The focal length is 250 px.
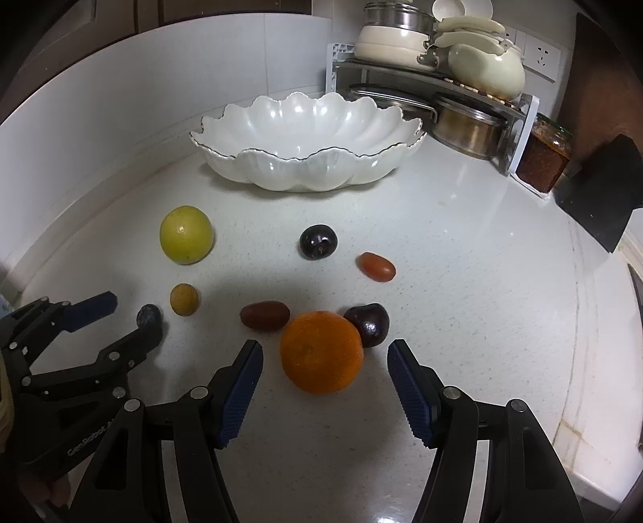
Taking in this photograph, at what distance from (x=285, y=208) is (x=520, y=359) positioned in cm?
25.2

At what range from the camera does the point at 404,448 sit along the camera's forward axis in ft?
0.364

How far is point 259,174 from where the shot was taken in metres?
0.196

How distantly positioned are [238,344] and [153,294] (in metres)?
0.094

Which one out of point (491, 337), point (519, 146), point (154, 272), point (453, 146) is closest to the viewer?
point (491, 337)

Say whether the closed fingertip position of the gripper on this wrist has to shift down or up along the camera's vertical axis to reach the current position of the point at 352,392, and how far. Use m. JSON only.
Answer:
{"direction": "down", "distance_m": 0.032}

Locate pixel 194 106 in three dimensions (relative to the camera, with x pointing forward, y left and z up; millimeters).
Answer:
(295, 216, 279)

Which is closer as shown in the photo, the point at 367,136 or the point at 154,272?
the point at 154,272

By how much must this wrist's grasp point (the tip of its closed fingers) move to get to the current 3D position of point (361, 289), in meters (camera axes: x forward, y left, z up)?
(0.050, -0.025, 0.027)

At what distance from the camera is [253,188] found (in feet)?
0.854

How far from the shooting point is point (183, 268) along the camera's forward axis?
187 millimetres

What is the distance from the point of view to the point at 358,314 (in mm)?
142

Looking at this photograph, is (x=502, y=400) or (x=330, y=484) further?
(x=502, y=400)

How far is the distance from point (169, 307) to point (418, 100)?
0.610m

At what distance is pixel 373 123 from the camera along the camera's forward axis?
32.0cm

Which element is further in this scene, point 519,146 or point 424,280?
point 519,146

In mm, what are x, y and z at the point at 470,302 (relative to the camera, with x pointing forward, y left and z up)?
(173, -116, -21)

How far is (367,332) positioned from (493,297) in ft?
0.410

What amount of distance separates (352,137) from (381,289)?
0.885 ft

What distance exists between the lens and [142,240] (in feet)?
0.687

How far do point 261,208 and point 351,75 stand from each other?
0.458m

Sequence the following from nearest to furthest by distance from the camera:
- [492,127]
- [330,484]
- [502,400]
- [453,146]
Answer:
[330,484] → [502,400] → [492,127] → [453,146]

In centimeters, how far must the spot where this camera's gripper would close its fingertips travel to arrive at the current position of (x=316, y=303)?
4.6

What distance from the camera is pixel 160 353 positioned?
0.140m

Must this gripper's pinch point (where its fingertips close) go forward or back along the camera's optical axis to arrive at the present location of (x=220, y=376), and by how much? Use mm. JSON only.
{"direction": "back", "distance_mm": 51}

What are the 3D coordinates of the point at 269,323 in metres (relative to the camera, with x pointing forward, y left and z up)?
(0.150, 0.035, -0.029)

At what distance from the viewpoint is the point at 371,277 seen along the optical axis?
0.184m
